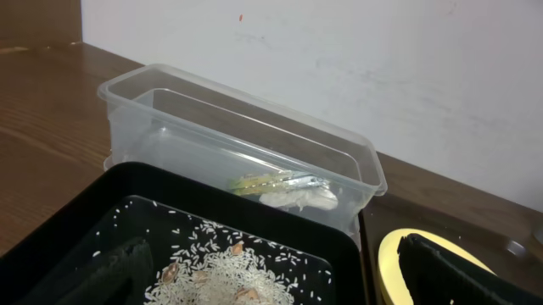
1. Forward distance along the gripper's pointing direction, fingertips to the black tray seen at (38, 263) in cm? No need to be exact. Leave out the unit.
7
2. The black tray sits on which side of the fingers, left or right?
left
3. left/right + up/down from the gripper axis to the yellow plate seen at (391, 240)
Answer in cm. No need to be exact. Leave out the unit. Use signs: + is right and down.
(15, 18)
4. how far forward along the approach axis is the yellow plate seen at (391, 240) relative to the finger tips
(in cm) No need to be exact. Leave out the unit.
19
